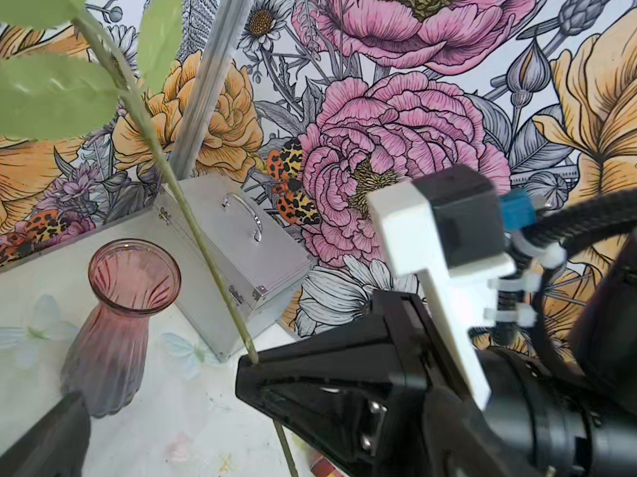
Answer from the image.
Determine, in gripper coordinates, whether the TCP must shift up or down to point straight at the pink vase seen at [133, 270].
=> It's down in the gripper's frame.
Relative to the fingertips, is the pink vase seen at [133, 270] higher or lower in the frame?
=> The pink vase seen at [133, 270] is higher in the frame.
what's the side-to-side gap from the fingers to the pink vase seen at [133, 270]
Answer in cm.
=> 14.6 centimetres to the left, more or less.
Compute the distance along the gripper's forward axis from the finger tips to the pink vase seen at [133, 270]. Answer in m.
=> About 0.287 metres, forward only.
